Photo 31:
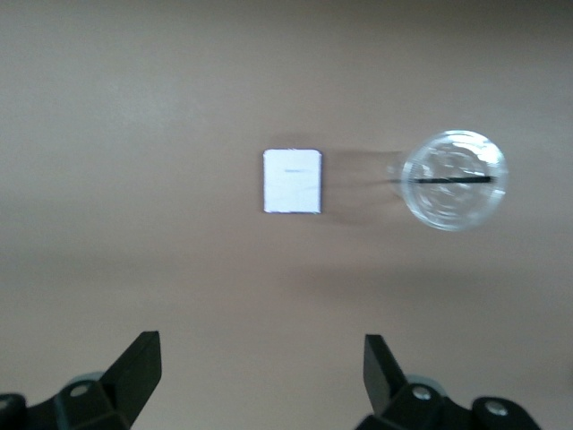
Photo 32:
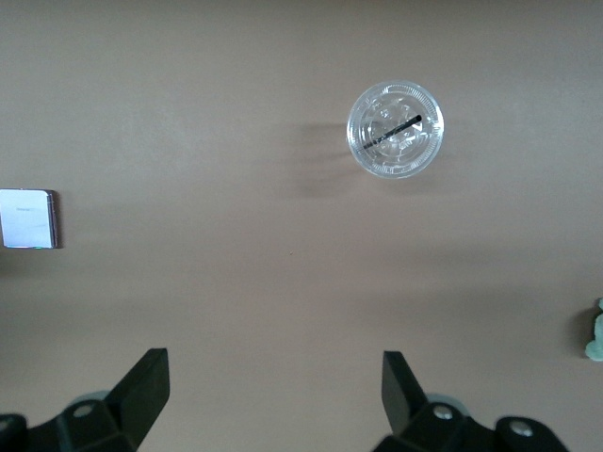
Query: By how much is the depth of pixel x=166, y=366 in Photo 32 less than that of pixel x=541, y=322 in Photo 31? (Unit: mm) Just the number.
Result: 361
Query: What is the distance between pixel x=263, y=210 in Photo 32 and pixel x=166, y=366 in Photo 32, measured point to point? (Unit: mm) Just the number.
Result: 388
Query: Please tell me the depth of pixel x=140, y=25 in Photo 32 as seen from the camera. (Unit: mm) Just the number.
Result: 497
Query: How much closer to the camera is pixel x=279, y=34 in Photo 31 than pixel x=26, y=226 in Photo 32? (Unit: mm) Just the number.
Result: 81
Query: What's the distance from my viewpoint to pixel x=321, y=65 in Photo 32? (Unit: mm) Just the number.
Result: 498
